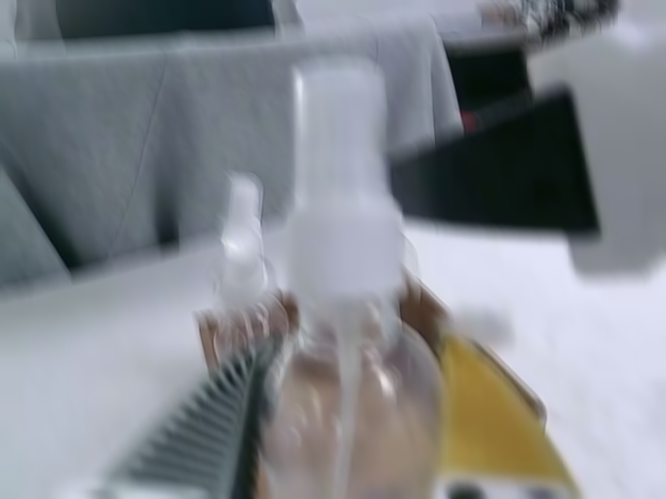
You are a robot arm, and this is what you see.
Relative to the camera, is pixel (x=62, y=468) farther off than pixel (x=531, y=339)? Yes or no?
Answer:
No
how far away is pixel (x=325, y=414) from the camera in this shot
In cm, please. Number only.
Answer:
9.7
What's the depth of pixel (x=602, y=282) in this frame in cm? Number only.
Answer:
36.5
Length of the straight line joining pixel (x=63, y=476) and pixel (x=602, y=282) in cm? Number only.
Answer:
38.6
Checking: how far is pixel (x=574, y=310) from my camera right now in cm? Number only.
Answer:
34.1
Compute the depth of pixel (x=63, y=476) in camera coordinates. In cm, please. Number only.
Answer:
26.0
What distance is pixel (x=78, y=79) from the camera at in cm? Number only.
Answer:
36.8
